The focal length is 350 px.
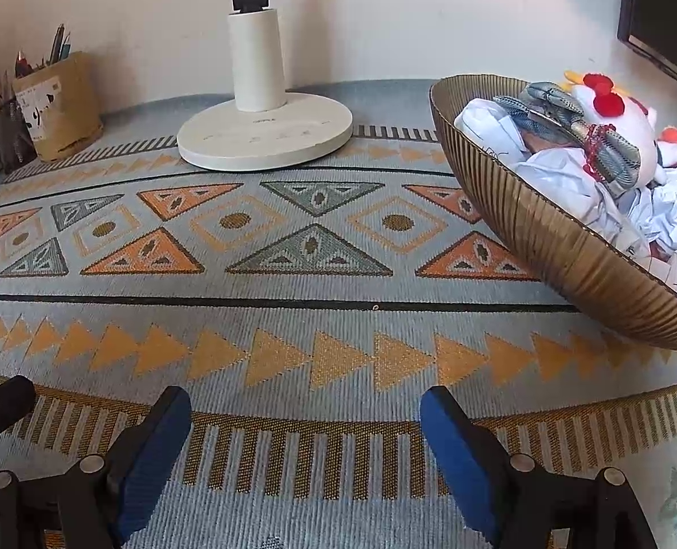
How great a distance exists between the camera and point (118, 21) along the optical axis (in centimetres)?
27.1

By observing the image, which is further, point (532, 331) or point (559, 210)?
point (532, 331)

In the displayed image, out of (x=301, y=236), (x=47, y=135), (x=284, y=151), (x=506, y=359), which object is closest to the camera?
(x=506, y=359)

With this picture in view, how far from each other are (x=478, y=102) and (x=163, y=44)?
35.4 centimetres

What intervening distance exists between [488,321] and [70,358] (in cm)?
21.1

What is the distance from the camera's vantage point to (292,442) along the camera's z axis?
0.119 m

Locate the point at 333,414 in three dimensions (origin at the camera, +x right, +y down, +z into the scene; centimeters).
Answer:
(-0.1, 5.4, 12.8)

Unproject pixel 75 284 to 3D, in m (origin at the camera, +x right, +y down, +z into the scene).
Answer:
(-0.159, 0.003, 0.171)

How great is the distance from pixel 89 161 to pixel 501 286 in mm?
389

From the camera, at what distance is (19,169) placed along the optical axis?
1.012 feet

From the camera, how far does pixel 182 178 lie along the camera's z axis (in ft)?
0.816

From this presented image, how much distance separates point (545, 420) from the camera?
0.125 m

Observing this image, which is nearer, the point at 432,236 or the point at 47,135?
the point at 432,236

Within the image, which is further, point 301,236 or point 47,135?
point 47,135

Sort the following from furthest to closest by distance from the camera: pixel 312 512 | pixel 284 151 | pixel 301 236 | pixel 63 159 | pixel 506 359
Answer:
1. pixel 63 159
2. pixel 284 151
3. pixel 301 236
4. pixel 506 359
5. pixel 312 512

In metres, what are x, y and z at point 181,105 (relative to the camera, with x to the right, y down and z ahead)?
(-0.183, -0.209, 0.359)

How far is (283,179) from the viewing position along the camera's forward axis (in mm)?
244

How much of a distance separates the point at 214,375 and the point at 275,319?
0.127 ft

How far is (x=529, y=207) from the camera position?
0.118m

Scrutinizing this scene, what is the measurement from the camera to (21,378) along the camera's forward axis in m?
0.107

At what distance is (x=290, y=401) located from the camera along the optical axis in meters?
0.131

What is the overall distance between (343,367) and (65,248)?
20.9 cm

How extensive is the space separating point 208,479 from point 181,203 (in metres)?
0.184
